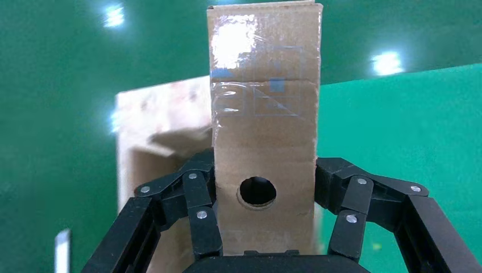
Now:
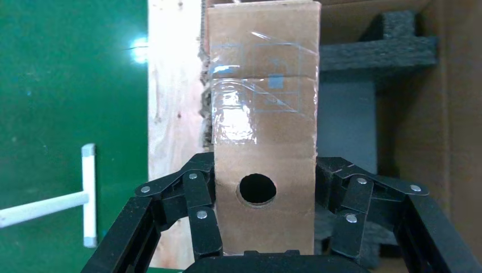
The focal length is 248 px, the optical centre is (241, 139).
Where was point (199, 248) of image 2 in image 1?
on the gripper
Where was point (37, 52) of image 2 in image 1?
[15, 175]
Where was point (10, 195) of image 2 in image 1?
out of view
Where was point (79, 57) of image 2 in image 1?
[50, 178]
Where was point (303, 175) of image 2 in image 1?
moved
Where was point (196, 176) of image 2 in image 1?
on the gripper
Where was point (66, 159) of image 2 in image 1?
[36, 261]
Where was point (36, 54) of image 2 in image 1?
[14, 177]
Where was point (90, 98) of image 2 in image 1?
[58, 208]
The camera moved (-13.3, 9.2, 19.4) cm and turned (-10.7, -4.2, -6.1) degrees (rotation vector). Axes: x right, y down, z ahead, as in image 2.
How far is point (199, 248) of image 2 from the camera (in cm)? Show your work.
Match in image 1: it moves with the camera, so can't triangulate
Depth ~ 8.1 cm
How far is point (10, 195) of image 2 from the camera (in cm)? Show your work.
Match in image 1: out of view, so can't triangulate
Depth ~ 56.5 cm
